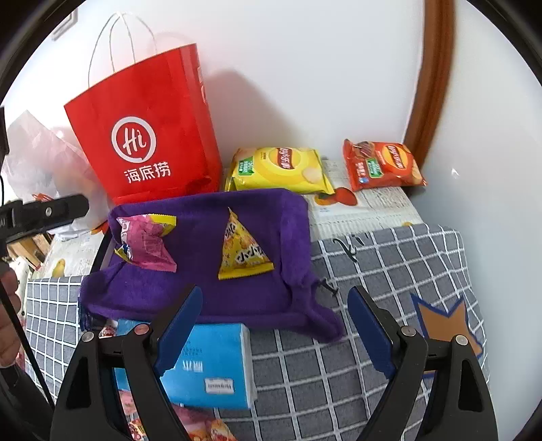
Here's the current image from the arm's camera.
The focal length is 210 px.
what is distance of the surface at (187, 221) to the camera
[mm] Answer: 333 millimetres
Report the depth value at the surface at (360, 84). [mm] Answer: 331 millimetres
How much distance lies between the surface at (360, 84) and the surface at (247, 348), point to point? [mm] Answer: 494 millimetres
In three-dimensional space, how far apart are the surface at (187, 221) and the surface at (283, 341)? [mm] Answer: 242 millimetres
